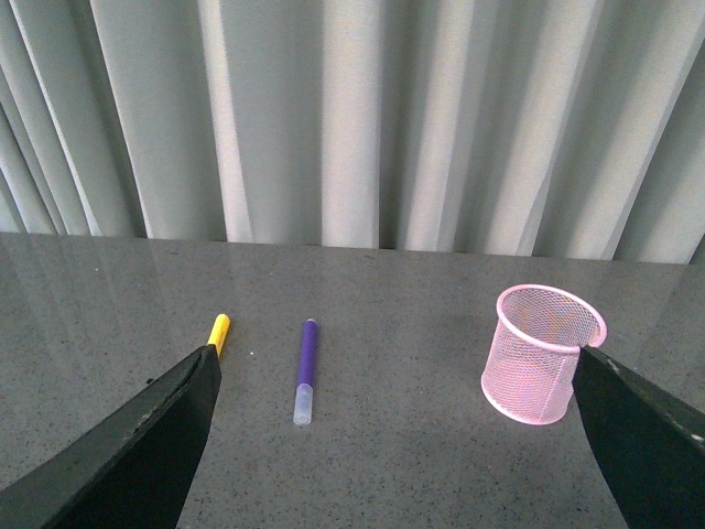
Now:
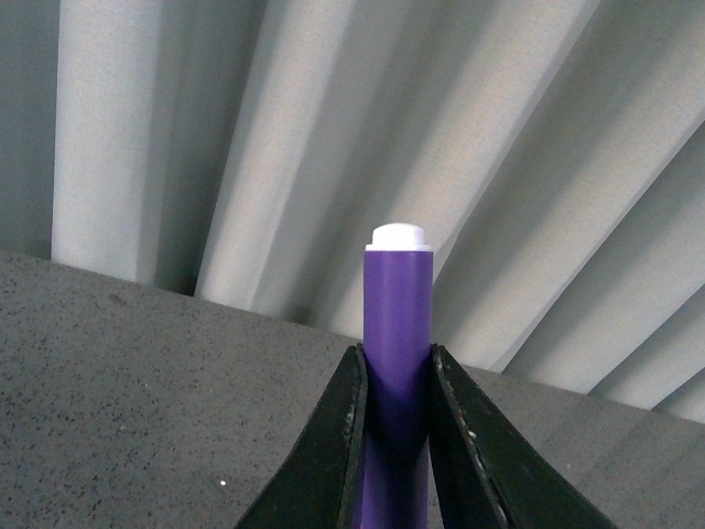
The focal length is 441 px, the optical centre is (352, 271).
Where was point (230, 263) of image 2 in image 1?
[420, 225]
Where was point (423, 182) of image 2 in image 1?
[522, 149]
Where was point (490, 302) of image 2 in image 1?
[588, 211]
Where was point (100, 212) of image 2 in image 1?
[353, 213]
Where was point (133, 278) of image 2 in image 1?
[371, 245]
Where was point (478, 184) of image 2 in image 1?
[555, 141]
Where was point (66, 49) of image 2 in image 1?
[332, 138]
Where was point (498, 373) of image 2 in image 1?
[608, 260]
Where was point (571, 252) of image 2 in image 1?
[633, 164]
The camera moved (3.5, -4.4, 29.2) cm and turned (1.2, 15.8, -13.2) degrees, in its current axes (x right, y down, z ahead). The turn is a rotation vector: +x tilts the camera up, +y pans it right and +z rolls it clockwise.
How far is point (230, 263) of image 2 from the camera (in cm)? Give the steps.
Same point in image 1: (420, 225)
Lens distortion: small
Corrected for the turn = (420, 225) rotated by (-1.2, -15.8, 13.2) degrees = (306, 237)
Disparity in x = 306 - 230 = 76 px
Pixels from centre = 306 - 352 = -46 px
Depth = (focal length × move right - pixels from centre × move ahead) / disparity = (441 × 3.5 - (-46) × 29.2) / 76 = (1543.5 - (-1343.2)) / 76 = 2886.7 / 76 = 38.0 cm
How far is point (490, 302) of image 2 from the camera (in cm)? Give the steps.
Same point in image 1: (588, 211)
Lens distortion: small
Corrected for the turn = (588, 211) rotated by (-1.2, -15.8, 13.2) degrees = (455, 263)
Disparity in y = 263 - 302 = -39 px
Pixels from centre = 263 - 271 = -8 px
Depth = (focal length × move down - pixels from centre × move ahead) / disparity = (441 × (-4.4) - (-8) × 29.2) / (-39) = (-1940.4 - (-233.6)) / (-39) = -1706.8 / (-39) = 43.8 cm
